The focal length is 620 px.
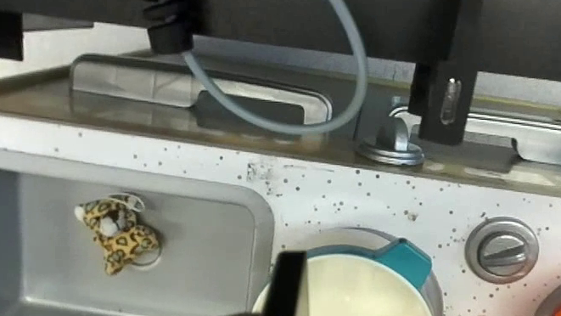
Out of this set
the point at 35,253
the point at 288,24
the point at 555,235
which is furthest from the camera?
the point at 35,253

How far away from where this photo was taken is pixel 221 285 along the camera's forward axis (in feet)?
1.86

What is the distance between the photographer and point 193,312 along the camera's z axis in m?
0.58

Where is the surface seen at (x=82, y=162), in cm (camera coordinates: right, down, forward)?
(-14.9, 0.5, 50.6)

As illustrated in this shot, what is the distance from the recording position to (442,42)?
0.877 feet

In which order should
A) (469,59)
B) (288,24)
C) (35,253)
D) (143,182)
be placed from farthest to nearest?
(35,253), (143,182), (288,24), (469,59)

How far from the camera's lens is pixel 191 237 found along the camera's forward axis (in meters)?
0.57

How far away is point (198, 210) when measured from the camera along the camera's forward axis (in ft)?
1.84

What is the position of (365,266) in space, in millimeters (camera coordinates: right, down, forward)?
(57, 73, 415)

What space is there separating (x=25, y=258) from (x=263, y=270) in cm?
26.4

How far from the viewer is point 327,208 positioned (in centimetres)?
46.3

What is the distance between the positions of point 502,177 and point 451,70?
0.792 feet

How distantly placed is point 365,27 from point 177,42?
0.286 ft

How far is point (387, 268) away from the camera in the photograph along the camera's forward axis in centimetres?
39.9

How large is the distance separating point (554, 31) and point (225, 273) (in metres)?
0.38

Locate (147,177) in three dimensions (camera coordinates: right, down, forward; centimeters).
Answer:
(-10.0, 1.6, 49.6)

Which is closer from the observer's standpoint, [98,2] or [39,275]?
[98,2]

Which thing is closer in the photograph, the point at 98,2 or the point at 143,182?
the point at 98,2

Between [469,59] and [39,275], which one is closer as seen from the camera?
[469,59]

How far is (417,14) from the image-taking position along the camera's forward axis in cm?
28.2

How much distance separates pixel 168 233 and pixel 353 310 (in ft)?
0.69

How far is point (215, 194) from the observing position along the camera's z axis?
0.48m

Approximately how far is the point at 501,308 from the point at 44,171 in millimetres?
368
